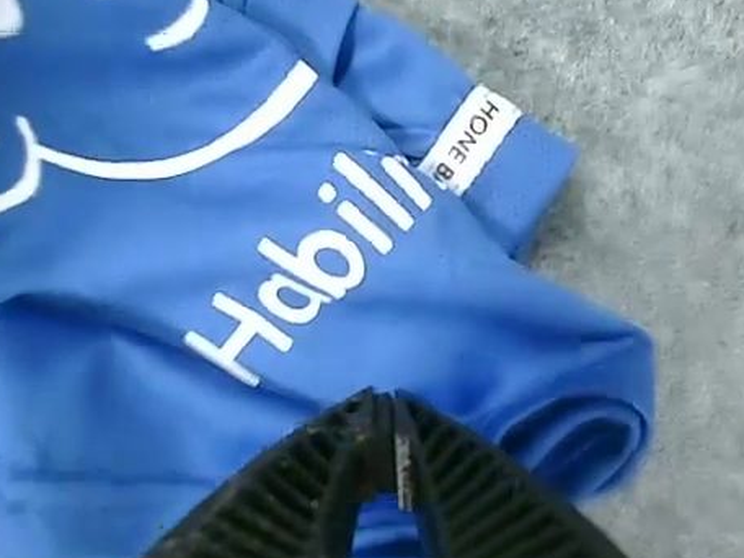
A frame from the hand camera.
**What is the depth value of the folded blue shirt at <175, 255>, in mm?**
Estimated at 146 millimeters.

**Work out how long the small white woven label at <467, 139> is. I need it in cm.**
Around 2.1 centimeters long.

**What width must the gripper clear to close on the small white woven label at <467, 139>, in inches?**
Something like 0.4 inches.

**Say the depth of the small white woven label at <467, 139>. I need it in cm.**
Roughly 15.0 centimeters.

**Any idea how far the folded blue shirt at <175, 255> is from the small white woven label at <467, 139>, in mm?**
Roughly 62 millimeters.

